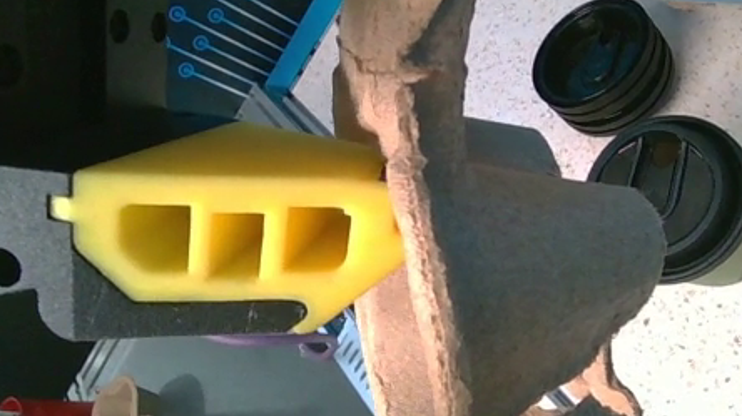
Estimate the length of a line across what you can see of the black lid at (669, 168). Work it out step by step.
Actual span ≈ 8.0 cm
Edges: (636, 123), (730, 253)
Apparent span = √((730 − 636)² + (253 − 123)²) = 160 px
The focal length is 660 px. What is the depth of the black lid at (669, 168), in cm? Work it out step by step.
Depth = focal length × actual span / apparent span = 660 × 8.0 / 160 = 33.0 cm
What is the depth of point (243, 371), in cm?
70.2
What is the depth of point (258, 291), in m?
0.10
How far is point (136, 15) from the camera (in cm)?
12.9
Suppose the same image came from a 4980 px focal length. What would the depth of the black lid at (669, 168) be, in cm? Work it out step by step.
Depth = focal length × actual span / apparent span = 4980 × 8.0 / 160 = 249.0 cm
